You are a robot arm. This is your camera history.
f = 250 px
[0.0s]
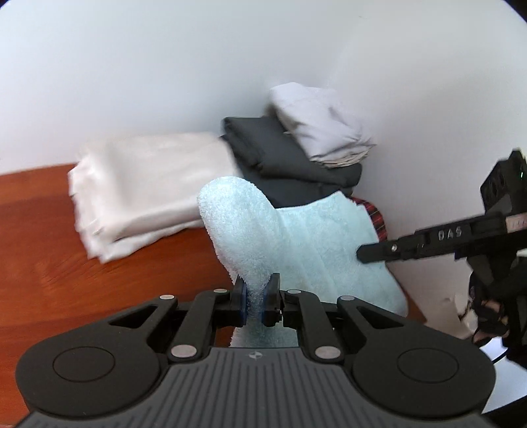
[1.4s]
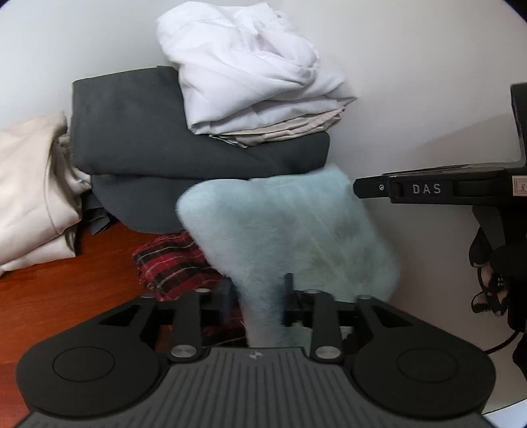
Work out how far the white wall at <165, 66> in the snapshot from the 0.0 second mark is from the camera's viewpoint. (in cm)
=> About 37 cm from the camera.
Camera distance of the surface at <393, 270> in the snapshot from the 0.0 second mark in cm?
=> It's roughly 53 cm from the lens.
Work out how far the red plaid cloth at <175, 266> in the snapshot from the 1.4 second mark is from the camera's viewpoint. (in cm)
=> About 17 cm.
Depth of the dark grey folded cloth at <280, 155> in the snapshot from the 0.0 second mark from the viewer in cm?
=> I'd estimate 40 cm.
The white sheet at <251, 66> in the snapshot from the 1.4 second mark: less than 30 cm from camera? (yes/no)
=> yes
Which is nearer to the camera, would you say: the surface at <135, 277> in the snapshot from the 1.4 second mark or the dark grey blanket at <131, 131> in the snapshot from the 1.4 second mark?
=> The nearer one is the dark grey blanket at <131, 131> in the snapshot from the 1.4 second mark.
